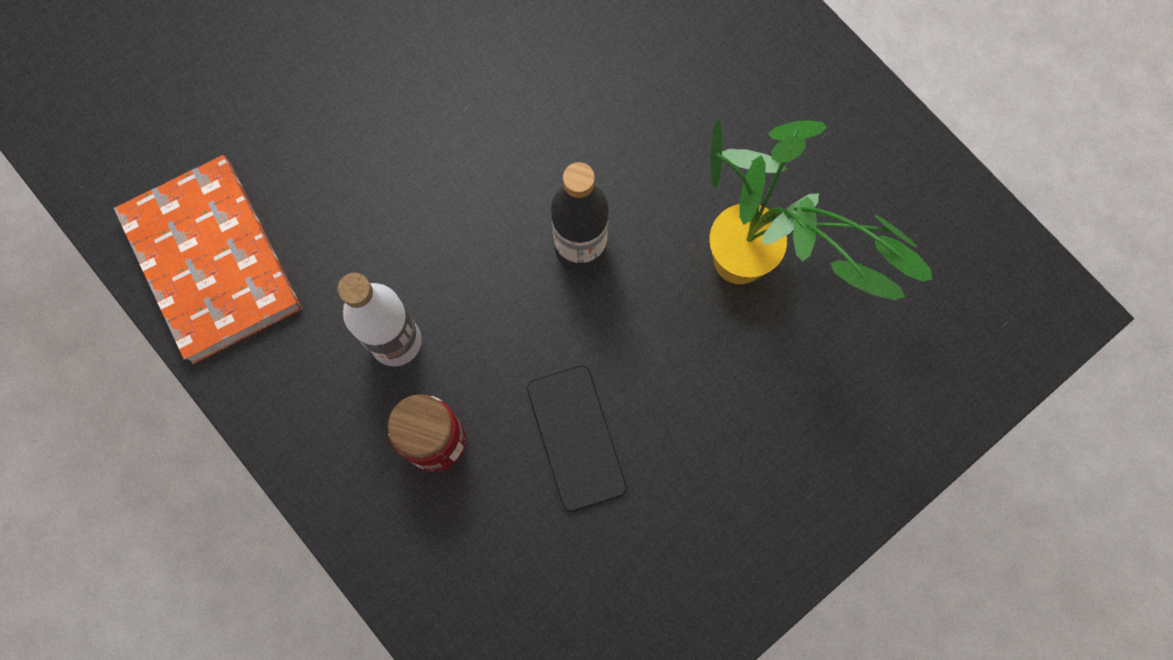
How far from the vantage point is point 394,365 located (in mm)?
1273

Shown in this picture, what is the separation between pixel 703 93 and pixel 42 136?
31.06 inches

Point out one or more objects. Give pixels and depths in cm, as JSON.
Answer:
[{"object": "bottle", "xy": [378, 320], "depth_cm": 112.0}, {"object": "jar", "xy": [426, 433], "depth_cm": 113.6}]

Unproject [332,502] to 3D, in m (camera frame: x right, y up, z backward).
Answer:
(-0.281, -0.191, -1.245)

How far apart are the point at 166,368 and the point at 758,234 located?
50.83 inches

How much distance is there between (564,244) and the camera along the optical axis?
3.980ft

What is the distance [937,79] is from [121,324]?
63.48 inches

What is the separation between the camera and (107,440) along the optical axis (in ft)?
6.667

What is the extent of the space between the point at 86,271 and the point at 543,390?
4.040 feet

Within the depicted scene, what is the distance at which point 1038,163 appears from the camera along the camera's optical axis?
2.143 m

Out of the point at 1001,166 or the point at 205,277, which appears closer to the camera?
the point at 205,277

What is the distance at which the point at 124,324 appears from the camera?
2079mm

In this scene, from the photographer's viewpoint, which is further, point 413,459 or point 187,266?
point 187,266

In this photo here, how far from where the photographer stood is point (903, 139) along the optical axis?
4.386 ft

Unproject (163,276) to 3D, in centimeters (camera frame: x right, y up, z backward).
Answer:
(-47.7, 6.1, -127.3)

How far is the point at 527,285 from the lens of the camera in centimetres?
129.9

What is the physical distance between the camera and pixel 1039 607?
196.1 centimetres

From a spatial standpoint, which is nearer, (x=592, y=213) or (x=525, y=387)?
(x=592, y=213)
